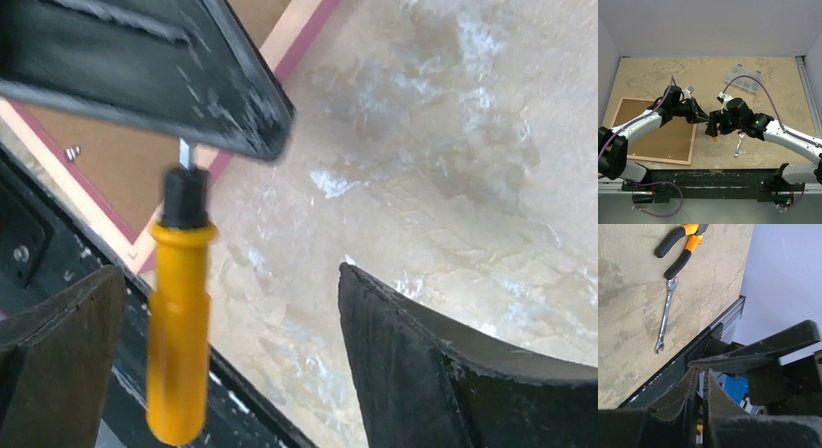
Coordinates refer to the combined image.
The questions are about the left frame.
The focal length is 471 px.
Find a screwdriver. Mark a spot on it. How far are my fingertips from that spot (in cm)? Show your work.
Where the fingertips would meet: pixel (228, 279), depth ~ 14.8 cm
Screwdriver: pixel (179, 340), depth ~ 13.2 cm
Forward = object depth - fingertip depth = 13.2 - 14.8 = -1.6 cm
Right of the fingertips ~ -1.4 cm
Down from the fingertips ~ 1.5 cm
Distance = sqrt(forward**2 + right**2 + down**2) = sqrt((-1.6)**2 + (-1.4)**2 + 1.5**2) = 2.6 cm
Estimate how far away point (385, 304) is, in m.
0.104
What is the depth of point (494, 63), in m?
0.224
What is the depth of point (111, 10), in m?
0.105
